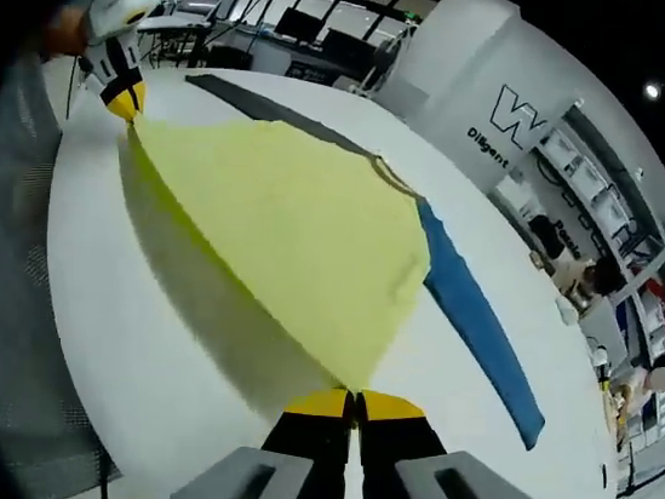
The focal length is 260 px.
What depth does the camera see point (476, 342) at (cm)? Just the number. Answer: 26.3
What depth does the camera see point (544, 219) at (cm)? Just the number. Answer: 148.1
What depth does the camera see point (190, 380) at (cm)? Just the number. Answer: 12.0
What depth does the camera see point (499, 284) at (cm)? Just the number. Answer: 41.7
